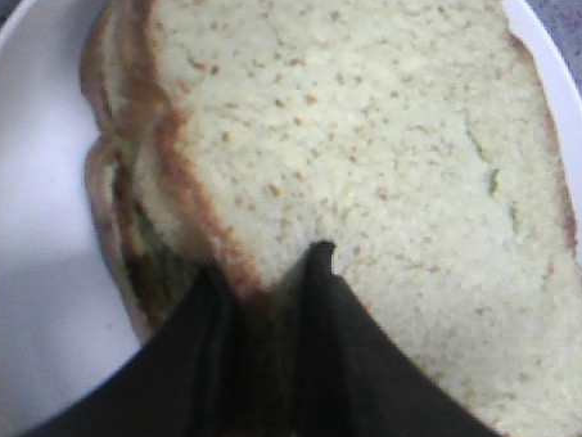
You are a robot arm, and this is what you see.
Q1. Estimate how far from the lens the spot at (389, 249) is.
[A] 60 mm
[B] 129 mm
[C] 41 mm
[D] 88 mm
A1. [B] 129 mm

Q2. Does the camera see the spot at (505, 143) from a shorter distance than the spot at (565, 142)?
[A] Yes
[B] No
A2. [A] Yes

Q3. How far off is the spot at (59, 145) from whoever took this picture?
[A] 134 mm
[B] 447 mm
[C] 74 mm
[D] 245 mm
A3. [A] 134 mm

